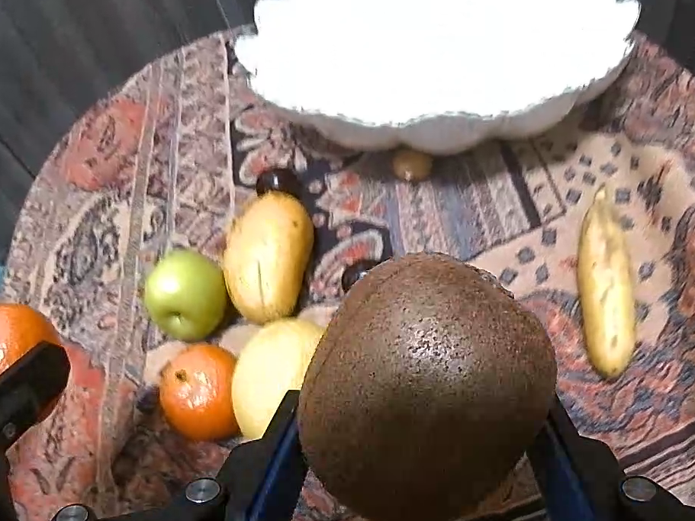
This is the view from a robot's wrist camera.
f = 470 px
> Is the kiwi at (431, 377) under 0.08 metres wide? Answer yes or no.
Yes.
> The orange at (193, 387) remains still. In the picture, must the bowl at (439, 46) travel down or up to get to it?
Down.
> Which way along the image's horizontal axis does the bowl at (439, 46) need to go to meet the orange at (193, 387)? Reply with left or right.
Left.
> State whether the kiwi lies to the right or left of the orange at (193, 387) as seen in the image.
Right.
